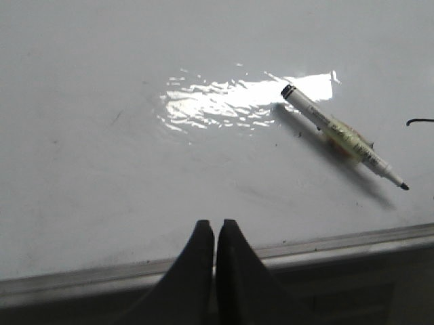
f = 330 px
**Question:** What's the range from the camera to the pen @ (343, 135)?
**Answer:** 12 in.

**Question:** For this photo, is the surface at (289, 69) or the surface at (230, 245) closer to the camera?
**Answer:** The surface at (230, 245).

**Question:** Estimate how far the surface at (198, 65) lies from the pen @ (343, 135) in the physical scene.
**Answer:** 6 in.

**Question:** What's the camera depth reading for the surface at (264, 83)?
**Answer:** 13 in.

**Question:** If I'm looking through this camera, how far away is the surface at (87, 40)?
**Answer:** 12 in.

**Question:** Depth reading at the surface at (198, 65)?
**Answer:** 13 in.

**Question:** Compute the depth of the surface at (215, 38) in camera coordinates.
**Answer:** 13 in.

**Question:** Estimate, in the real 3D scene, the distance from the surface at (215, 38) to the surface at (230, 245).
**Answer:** 11 in.

